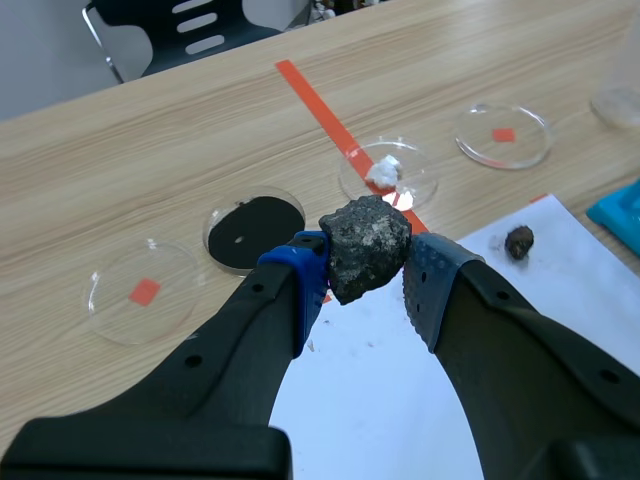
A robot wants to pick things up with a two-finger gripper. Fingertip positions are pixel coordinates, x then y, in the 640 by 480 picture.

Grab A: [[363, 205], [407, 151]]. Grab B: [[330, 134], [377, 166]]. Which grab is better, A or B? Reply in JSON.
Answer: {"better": "A", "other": "misses"}

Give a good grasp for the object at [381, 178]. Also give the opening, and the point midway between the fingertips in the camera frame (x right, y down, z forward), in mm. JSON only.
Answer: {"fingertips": [[356, 172], [409, 177]], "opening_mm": 49, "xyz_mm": [55, -67, 365]}

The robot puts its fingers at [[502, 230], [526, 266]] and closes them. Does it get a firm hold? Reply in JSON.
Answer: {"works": true}

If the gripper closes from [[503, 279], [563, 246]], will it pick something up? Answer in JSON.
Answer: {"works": false, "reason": "misses"}

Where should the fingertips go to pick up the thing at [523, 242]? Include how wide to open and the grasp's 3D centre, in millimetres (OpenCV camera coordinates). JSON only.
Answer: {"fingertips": [[492, 249], [539, 245]], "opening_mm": 38, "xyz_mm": [153, 0, 312]}

